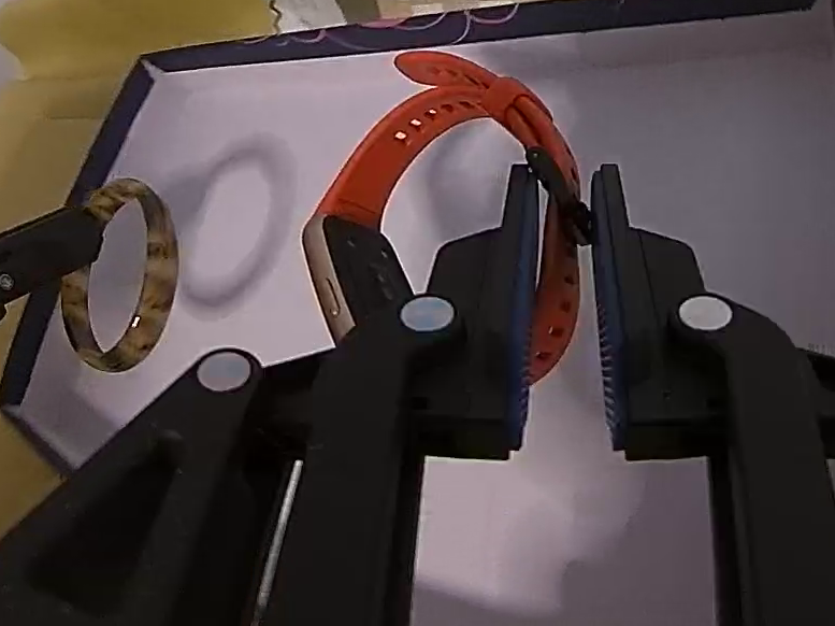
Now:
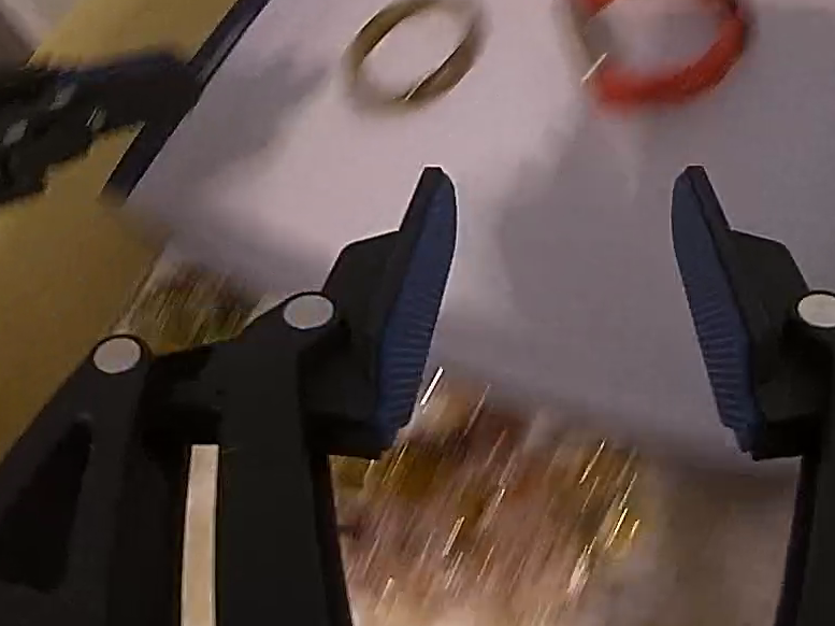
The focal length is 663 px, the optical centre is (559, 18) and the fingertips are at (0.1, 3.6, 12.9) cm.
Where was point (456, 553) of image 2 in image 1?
out of view
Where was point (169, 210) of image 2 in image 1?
[57, 412]
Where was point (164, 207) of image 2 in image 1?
[52, 409]
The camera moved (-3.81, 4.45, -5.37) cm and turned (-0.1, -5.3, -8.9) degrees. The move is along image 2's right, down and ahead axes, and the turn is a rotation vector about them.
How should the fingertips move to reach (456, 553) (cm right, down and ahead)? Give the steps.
Match in image 1: out of view, so can't triangulate
Estimated depth ≈ 13.4 cm
Right of the camera ≈ -2.8 cm
Down from the camera ≈ 14.4 cm
Offset = (right, down, depth) - fingertips = (-2.8, 14.4, 13.4) - (0.1, 3.6, 12.9) = (-2.9, 10.8, 0.5) cm
Between the fingers? no
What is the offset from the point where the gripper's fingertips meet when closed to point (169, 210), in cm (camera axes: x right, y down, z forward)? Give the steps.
Match in image 1: (57, 412)
Lens distortion: too large to triangulate
Estimated depth ≈ 25.2 cm
Right of the camera ≈ -17.6 cm
Down from the camera ≈ 8.6 cm
Offset = (right, down, depth) - fingertips = (-17.6, 8.6, 25.2) - (0.1, 3.6, 12.9) = (-17.7, 5.0, 12.3) cm
Between the fingers? no
